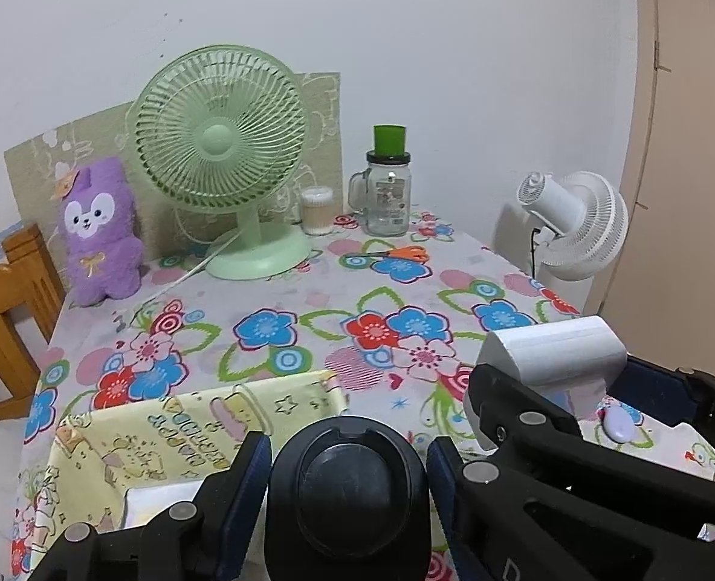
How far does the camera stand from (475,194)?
856mm

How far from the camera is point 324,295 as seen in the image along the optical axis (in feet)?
1.566

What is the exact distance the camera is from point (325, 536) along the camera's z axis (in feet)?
0.288

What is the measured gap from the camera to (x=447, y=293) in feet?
1.578

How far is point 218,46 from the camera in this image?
324 millimetres

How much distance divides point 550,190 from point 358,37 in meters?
0.504

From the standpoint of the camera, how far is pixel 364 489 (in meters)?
0.101

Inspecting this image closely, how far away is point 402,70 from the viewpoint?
62.9cm

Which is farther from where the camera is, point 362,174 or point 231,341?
point 362,174

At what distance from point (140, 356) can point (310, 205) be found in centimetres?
36.6

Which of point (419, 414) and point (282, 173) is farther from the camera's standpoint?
point (282, 173)

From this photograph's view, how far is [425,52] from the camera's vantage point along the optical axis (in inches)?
24.54

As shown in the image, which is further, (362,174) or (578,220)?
(578,220)

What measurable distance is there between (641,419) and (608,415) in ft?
0.177

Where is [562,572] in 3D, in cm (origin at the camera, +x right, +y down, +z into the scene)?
(3.0, 3.8, 3.5)

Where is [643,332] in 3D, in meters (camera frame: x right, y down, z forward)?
(1.077, 0.110, 1.092)

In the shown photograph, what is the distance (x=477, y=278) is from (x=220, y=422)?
0.411 meters

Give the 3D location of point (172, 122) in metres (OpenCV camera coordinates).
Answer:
(-0.203, -0.197, 0.352)

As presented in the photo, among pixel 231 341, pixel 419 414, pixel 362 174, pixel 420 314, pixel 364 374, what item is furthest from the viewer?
pixel 362 174

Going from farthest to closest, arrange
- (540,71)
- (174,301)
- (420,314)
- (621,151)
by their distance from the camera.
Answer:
(621,151), (540,71), (174,301), (420,314)

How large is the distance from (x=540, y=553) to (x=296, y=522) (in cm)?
7.6

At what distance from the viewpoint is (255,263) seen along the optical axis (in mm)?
519

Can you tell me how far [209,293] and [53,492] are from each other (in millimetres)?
368
